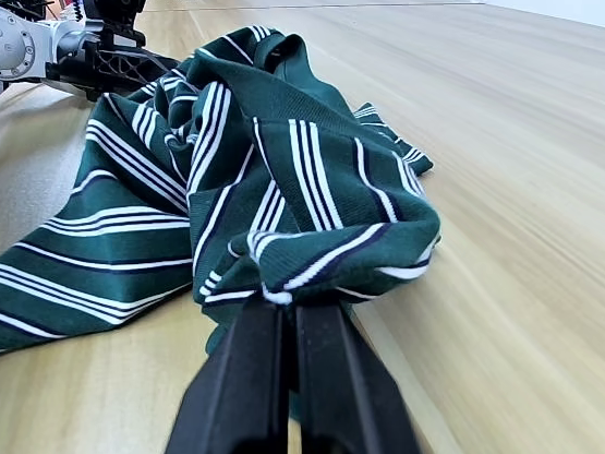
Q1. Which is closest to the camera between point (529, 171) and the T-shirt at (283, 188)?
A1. T-shirt at (283, 188)

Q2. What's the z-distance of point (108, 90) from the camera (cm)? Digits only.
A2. 33.0

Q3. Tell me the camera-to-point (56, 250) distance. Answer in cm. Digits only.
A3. 15.5

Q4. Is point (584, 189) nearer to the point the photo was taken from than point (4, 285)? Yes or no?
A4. no

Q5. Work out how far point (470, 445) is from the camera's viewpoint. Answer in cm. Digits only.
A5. 10.3

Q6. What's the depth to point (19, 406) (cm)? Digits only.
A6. 11.6

